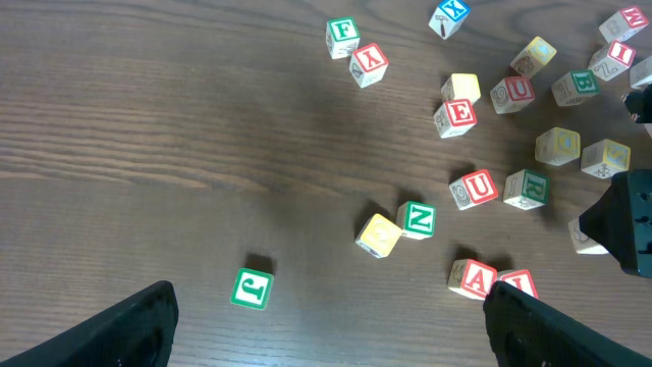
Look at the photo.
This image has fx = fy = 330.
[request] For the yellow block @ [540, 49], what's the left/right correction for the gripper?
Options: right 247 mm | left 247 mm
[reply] right 247 mm
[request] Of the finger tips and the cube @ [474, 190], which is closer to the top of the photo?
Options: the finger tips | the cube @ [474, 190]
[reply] the cube @ [474, 190]
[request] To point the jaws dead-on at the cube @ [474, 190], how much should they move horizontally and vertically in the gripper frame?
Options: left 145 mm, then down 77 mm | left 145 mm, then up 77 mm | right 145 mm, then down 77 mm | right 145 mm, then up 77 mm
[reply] right 145 mm, then down 77 mm
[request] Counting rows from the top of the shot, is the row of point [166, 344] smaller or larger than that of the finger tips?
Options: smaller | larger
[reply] larger
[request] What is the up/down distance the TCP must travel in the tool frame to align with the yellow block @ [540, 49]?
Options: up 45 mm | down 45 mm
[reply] up 45 mm
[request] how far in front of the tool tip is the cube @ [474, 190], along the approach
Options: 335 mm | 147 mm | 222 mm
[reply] 222 mm
